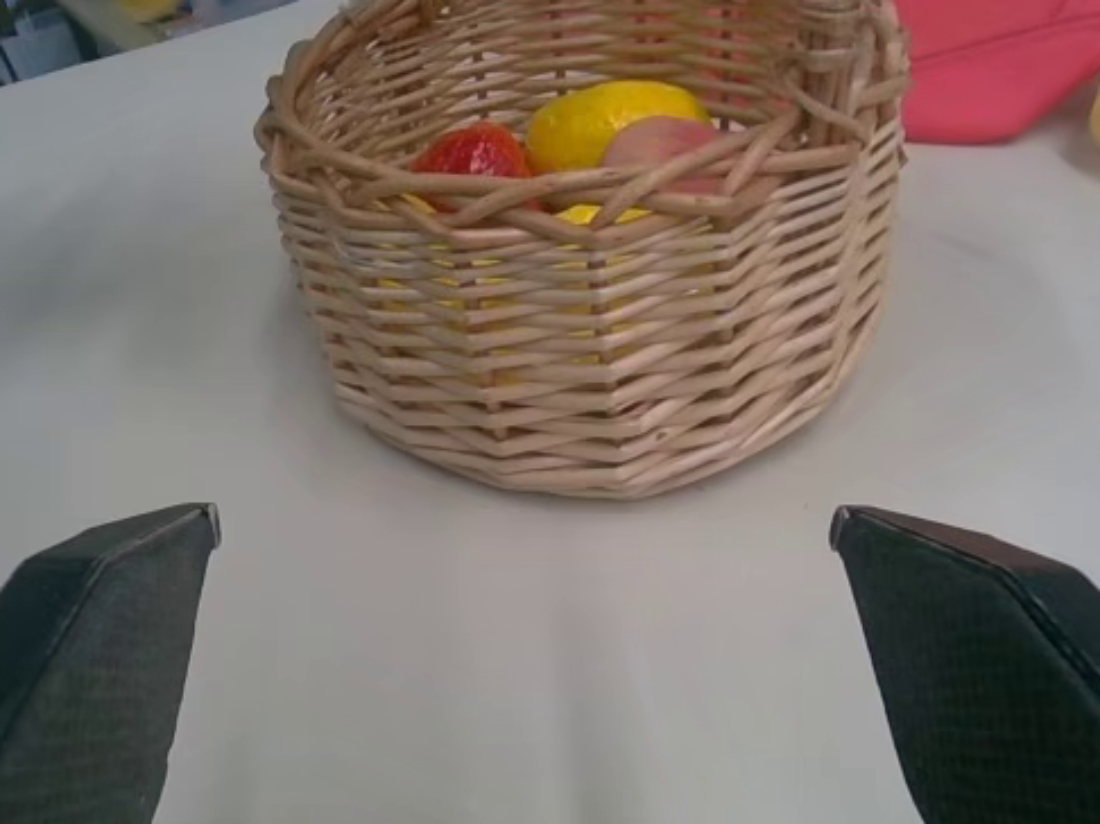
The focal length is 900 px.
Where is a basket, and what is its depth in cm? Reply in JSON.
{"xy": [621, 354], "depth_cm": 21.4}
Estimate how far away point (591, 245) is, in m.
0.20
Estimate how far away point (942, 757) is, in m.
0.08
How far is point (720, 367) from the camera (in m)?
0.22
